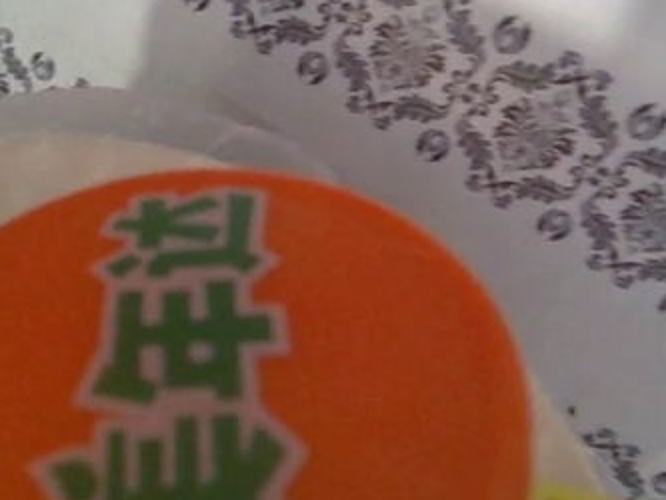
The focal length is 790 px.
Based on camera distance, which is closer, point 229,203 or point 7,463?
point 7,463

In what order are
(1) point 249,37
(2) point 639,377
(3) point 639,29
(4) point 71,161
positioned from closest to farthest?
1. (4) point 71,161
2. (3) point 639,29
3. (1) point 249,37
4. (2) point 639,377

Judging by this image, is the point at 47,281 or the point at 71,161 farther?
the point at 71,161

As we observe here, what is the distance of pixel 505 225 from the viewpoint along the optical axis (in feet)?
1.115

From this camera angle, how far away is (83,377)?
61 millimetres

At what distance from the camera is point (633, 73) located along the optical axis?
29.3cm

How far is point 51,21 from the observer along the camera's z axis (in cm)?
36.1

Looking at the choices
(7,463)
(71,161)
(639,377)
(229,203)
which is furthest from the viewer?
(639,377)

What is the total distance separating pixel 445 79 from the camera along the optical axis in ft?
1.035

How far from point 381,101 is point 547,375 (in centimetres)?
14.9

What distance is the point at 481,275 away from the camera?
0.356 meters

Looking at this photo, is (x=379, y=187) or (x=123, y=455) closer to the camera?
(x=123, y=455)

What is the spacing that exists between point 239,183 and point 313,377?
2.5 cm

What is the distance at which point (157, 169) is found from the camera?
0.264 metres

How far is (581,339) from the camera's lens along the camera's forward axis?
35.6 centimetres

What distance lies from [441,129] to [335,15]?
0.064 meters

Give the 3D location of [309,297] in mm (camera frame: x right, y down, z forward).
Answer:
(-2, 4, 69)

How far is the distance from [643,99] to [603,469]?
0.186m

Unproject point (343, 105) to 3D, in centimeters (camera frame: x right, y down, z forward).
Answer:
(0.4, -6.2, 33.6)

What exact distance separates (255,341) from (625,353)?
1.047 ft

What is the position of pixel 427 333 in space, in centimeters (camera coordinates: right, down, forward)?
(0.8, 0.7, 6.8)

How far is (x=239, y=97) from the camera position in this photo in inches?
13.75
